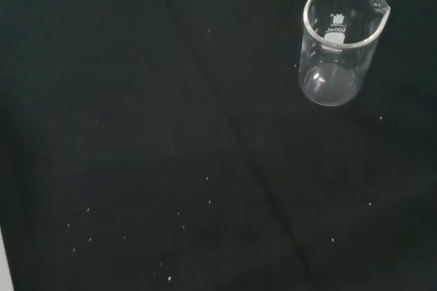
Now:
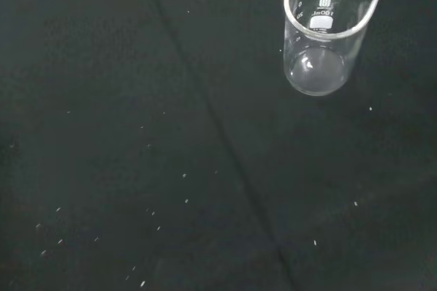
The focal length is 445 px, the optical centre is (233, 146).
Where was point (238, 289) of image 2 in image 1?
[260, 285]
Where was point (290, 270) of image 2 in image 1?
[309, 267]
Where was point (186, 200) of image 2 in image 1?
[209, 202]
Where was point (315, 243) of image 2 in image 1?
[333, 241]
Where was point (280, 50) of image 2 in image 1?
[295, 65]
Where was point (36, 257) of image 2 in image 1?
[66, 255]
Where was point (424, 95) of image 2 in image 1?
[430, 107]
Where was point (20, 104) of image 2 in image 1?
[52, 114]
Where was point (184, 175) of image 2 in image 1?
[206, 178]
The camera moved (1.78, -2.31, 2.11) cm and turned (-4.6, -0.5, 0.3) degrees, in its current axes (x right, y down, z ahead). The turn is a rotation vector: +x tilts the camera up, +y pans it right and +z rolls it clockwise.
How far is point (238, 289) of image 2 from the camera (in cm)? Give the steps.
Match in image 1: (260, 285)
Lens distortion: small
With the camera's turn undone = (260, 285) rotated by (4.6, 0.5, -0.3) degrees = (264, 247)
Shift in y = 247 - 289 = -42 px
Pixels from centre = 247 - 146 = 101 px
Depth = (focal length · move down - pixels from centre · move ahead) / shift = (445 · (-2.31) - 101 · 2.11) / (-42) = (-1027.95 - 213.11) / (-42) = -1241.06 / (-42) = 29.5 cm
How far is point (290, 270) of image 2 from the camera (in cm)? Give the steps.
Match in image 1: (309, 267)
Lens distortion: small
With the camera's turn undone = (309, 267) rotated by (4.6, 0.5, -0.3) degrees = (312, 229)
Shift in y = 229 - 270 = -41 px
Pixels from centre = 229 - 146 = 83 px
Depth = (focal length · move down - pixels from centre · move ahead) / shift = (445 · (-2.31) - 83 · 2.11) / (-41) = (-1027.95 - 175.13) / (-41) = -1203.08 / (-41) = 29.3 cm
